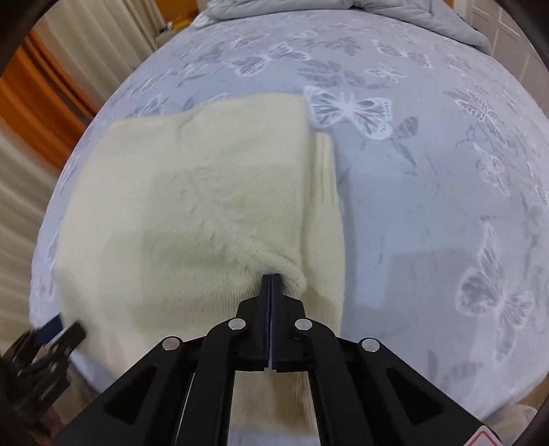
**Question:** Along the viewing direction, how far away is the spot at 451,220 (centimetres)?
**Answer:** about 13.9 cm

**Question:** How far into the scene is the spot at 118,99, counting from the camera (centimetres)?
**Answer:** about 37.6 cm

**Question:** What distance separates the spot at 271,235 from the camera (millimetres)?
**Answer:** about 115 mm

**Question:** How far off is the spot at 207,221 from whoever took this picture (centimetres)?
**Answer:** about 12.3 cm

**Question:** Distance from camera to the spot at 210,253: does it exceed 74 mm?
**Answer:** yes

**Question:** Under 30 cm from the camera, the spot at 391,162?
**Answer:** yes

